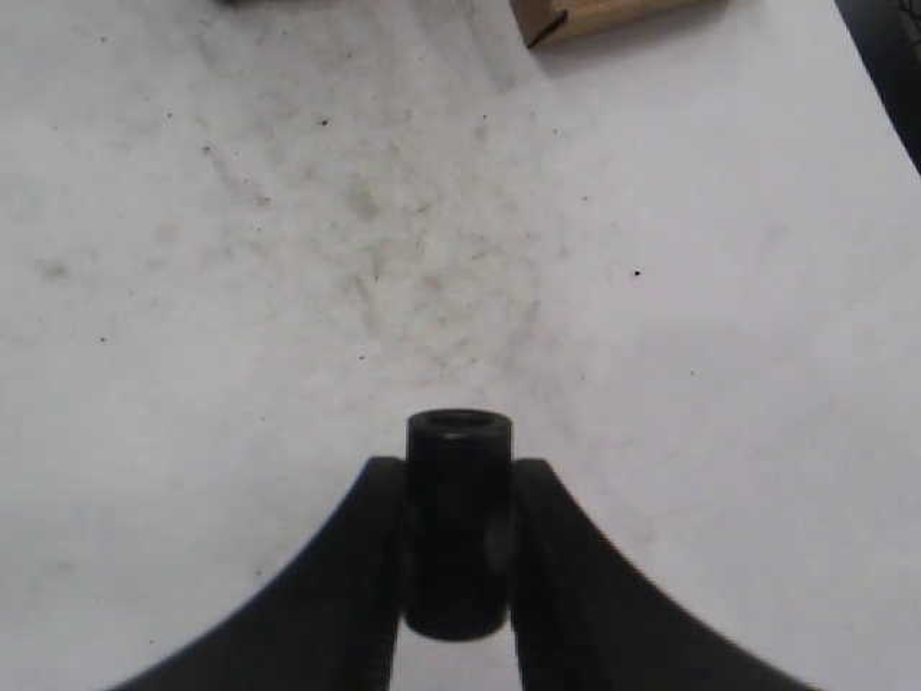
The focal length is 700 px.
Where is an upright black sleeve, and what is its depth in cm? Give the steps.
Location: (458, 526)
Opposite edges: (458, 409), (458, 641)
Span in the image = 641 − 409 = 232 px
Real span ≈ 3.6 cm
Distance = focal length × real span / span in the image = 700 × 3.6 / 232 = 10.9 cm
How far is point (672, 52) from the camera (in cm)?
40.6
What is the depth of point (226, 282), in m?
0.316
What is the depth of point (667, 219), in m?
0.393
